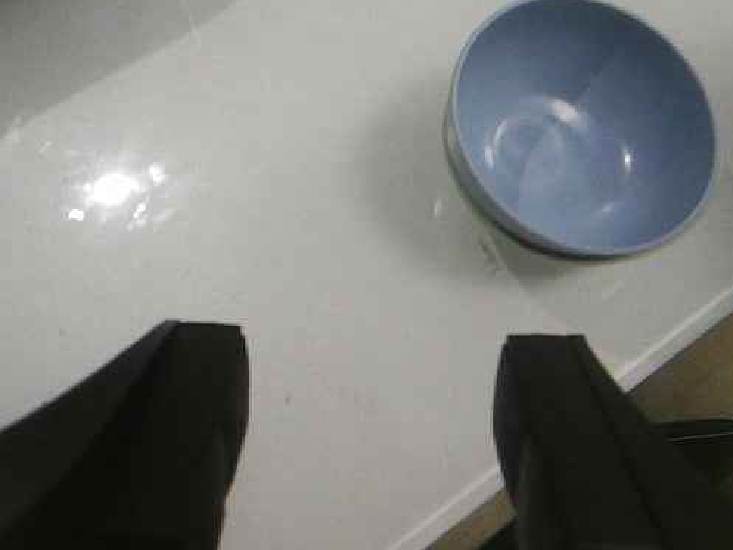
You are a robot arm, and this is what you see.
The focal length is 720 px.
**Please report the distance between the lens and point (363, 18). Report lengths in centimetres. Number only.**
43.5

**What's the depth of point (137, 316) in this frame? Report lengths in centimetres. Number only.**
39.2

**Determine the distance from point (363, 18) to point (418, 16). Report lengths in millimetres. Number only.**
34

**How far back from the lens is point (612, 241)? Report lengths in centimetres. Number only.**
35.0

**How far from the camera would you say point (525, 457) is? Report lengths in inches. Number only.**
3.8

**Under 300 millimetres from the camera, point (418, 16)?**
no

